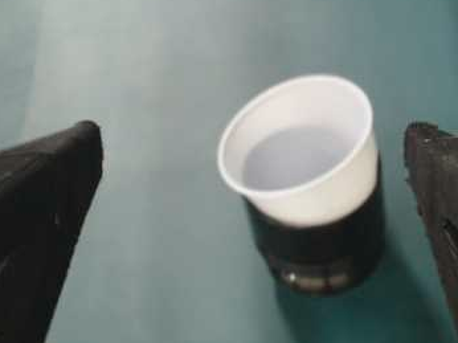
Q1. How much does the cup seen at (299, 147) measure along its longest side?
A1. 11.1 cm.

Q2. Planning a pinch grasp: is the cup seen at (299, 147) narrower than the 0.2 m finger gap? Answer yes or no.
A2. Yes.

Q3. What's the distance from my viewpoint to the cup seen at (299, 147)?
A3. 43.7 cm.

